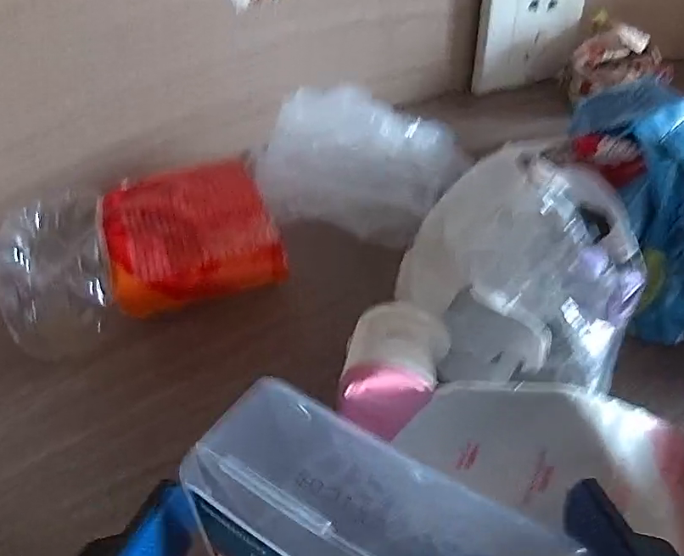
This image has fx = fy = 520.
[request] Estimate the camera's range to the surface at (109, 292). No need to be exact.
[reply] Relative to the camera, the surface at (109, 292) sits at a depth of 16 centimetres.
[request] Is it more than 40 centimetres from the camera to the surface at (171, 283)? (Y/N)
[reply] N
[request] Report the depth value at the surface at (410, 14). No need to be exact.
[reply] In this image, the depth of the surface at (410, 14) is roughly 25 centimetres.
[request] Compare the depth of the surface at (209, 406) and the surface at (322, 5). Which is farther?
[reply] When the surface at (209, 406) and the surface at (322, 5) are compared by camera distance, the farther is the surface at (322, 5).
